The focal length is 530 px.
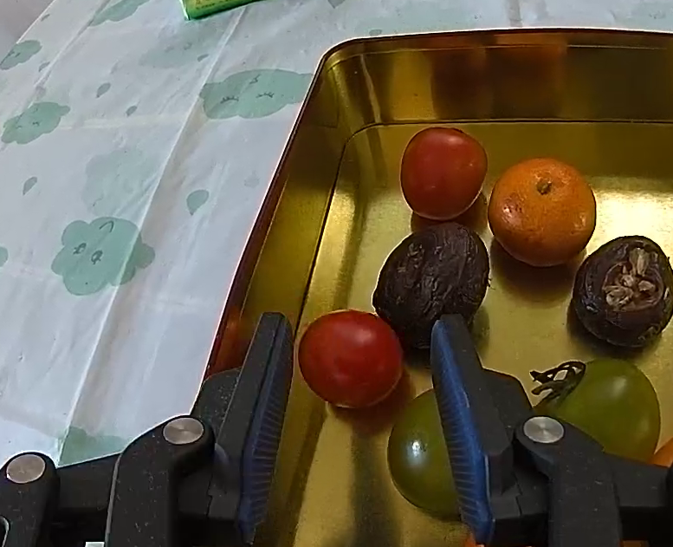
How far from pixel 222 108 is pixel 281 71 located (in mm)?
40

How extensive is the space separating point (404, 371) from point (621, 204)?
0.342ft

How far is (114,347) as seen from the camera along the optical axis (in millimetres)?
208

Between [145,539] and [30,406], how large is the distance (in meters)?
0.179

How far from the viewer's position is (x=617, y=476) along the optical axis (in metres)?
0.074

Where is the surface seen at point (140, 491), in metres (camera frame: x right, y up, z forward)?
(-0.028, -0.032, 0.069)

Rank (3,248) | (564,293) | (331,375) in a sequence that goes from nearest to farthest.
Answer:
(331,375)
(564,293)
(3,248)

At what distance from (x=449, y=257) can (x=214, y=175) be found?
5.34 inches

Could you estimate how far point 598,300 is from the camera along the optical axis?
149 millimetres

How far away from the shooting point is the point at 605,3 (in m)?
0.248

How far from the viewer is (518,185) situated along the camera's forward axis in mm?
166

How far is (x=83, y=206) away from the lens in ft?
0.855

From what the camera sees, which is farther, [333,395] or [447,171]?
[447,171]

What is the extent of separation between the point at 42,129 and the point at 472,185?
0.293 m

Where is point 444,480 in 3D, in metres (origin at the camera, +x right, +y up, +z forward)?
(0.026, -0.053, 0.126)

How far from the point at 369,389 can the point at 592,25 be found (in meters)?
0.226

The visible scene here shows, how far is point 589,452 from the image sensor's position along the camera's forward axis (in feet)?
0.242

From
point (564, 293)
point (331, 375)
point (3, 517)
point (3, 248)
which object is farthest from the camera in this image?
point (3, 248)

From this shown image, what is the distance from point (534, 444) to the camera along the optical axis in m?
0.078

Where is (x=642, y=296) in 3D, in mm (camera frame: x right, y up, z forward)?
(93, -10, 144)

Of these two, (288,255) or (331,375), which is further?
(288,255)

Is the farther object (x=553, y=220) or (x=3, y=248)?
(x=3, y=248)

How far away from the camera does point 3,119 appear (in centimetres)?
34.6
